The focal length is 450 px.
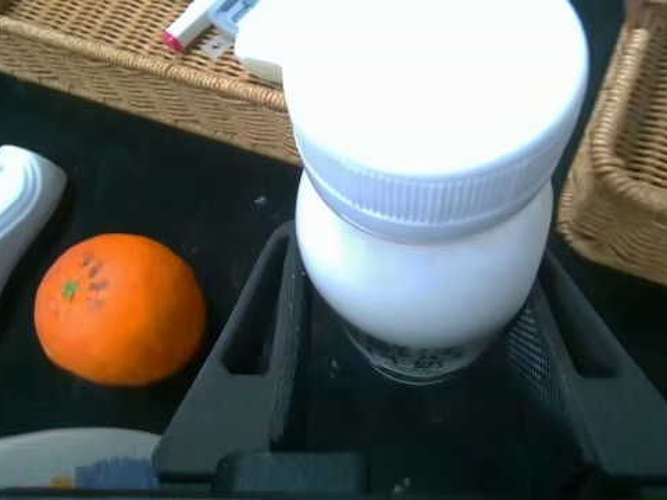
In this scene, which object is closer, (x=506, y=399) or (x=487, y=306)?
(x=487, y=306)

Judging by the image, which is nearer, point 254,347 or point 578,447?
point 578,447

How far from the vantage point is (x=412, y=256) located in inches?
2.67

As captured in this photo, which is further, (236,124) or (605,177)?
(236,124)

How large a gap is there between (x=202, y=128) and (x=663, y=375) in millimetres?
301

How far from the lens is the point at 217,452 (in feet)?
0.218

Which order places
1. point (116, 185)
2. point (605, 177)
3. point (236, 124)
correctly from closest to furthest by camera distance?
point (605, 177), point (236, 124), point (116, 185)

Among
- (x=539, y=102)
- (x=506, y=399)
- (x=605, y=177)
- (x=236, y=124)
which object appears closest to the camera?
(x=539, y=102)

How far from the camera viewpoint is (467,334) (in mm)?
82

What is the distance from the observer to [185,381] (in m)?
0.255

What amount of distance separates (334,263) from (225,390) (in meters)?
0.028

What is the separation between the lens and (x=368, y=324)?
8.4cm

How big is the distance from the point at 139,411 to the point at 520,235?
0.246 m

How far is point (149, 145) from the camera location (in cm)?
32.5

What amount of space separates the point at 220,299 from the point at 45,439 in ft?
0.397

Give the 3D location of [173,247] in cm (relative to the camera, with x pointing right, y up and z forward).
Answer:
(-9.9, 0.1, 28.9)

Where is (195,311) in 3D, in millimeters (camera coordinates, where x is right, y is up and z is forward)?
(-69, -31, 234)

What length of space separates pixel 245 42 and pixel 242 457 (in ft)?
0.927

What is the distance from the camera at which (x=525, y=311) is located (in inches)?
3.52

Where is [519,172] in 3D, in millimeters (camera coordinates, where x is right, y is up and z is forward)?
(22, 9, 52)

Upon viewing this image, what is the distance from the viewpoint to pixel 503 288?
7.7 cm

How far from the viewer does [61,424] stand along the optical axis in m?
0.262

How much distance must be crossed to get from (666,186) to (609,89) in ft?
0.259
